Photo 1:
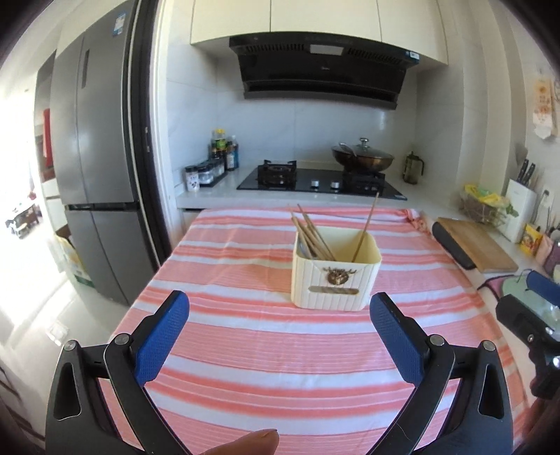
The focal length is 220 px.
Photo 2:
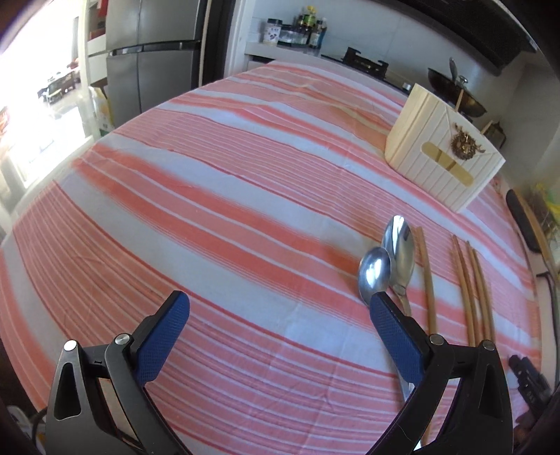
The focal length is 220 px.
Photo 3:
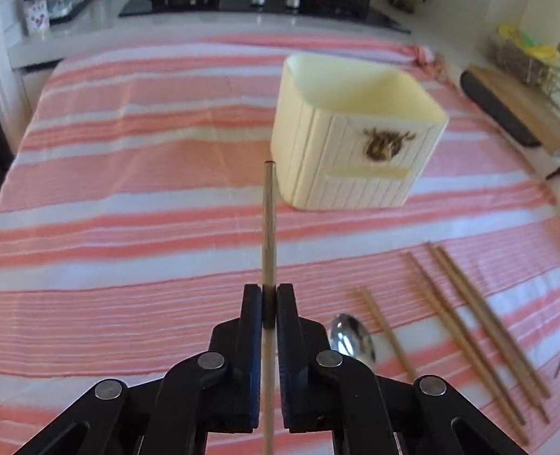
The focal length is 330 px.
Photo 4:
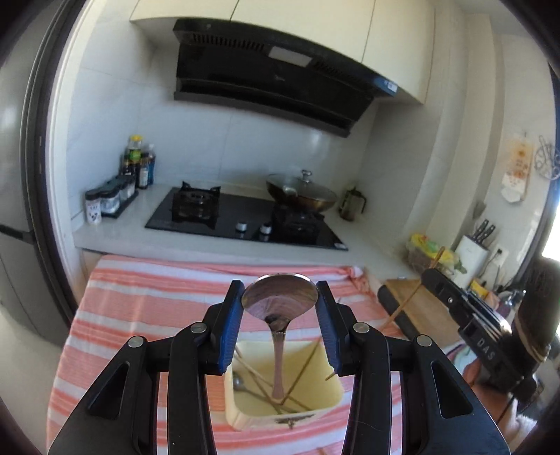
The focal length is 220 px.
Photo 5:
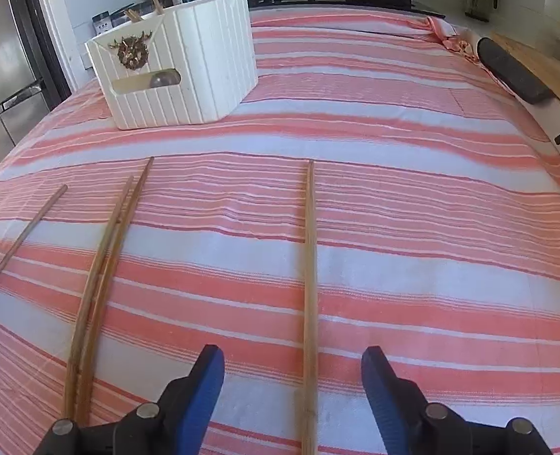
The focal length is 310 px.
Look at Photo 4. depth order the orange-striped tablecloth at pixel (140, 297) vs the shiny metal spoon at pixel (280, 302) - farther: The orange-striped tablecloth.
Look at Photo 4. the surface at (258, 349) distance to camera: 298 millimeters.
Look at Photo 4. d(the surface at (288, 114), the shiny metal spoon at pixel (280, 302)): 977 millimeters.
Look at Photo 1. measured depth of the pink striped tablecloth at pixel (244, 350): 324 millimeters.
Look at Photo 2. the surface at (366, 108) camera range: 404 millimeters.
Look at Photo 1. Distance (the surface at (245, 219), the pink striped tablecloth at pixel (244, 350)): 496 millimeters.
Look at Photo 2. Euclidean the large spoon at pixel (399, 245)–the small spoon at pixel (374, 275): 43 millimeters.
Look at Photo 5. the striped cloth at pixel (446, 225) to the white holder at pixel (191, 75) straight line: 246 millimeters.
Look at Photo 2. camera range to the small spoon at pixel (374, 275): 134 millimeters.
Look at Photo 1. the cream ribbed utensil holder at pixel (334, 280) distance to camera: 363 millimeters.
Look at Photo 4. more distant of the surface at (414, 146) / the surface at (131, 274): The surface at (414, 146).
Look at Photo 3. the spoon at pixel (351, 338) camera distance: 250 millimeters.
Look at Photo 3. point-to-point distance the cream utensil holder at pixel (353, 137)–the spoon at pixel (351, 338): 171 millimeters.
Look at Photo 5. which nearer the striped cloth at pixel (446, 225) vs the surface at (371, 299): The surface at (371, 299).
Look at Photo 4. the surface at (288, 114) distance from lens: 893 millimeters.
